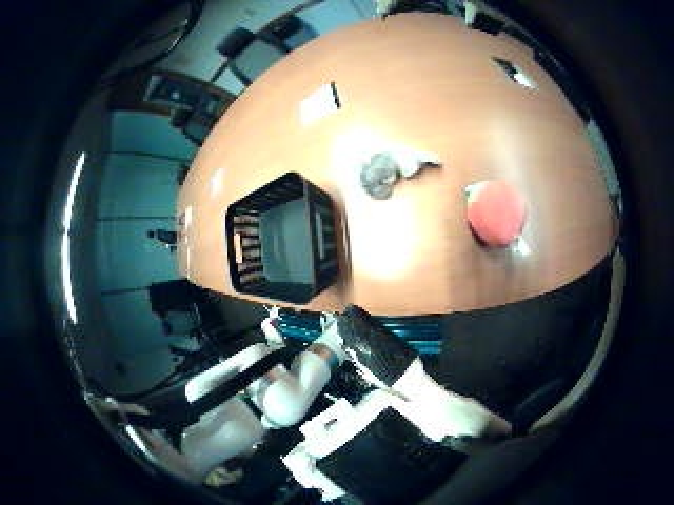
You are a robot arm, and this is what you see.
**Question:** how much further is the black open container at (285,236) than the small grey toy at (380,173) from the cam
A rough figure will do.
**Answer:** 9 in

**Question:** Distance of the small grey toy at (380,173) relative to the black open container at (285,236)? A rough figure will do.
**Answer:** 14 in

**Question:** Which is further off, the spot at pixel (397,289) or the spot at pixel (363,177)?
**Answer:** the spot at pixel (397,289)

